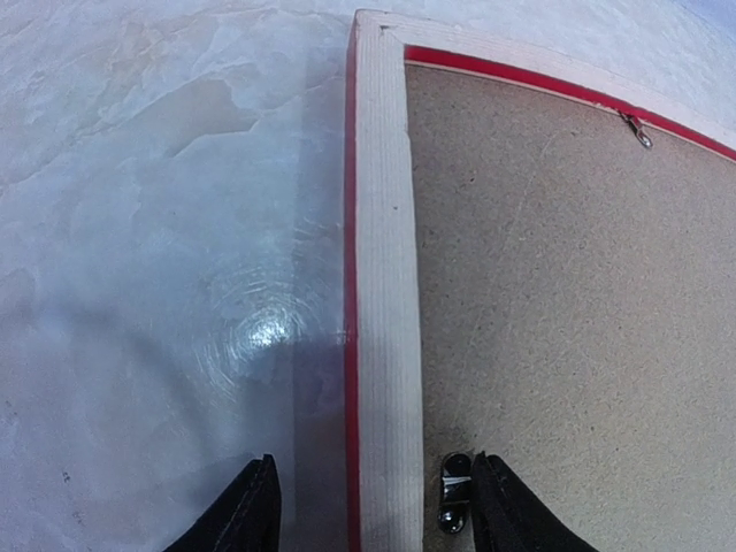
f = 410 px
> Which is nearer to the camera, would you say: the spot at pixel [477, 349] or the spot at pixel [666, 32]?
spot at pixel [477, 349]
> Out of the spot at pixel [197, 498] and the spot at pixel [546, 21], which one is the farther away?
spot at pixel [546, 21]
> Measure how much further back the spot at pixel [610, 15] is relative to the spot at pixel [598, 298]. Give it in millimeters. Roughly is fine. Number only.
67
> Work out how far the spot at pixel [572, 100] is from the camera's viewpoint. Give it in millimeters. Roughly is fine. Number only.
139
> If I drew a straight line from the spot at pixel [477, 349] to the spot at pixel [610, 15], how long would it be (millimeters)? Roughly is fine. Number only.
233
